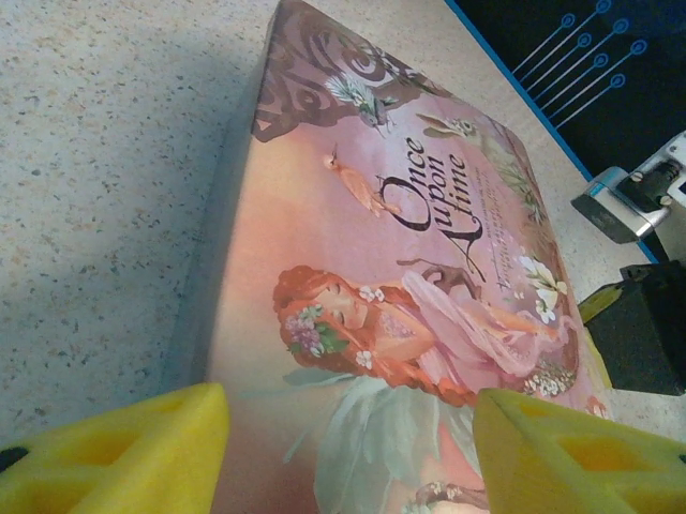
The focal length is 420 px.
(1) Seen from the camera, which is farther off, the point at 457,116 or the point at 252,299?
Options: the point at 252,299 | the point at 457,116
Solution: the point at 457,116
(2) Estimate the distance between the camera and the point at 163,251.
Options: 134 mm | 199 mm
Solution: 199 mm
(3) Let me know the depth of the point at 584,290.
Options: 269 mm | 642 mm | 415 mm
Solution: 415 mm
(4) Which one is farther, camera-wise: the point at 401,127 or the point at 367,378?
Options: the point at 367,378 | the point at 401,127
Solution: the point at 401,127
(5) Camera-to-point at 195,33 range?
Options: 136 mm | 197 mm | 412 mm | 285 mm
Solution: 285 mm
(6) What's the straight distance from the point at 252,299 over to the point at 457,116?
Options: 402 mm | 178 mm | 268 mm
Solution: 178 mm
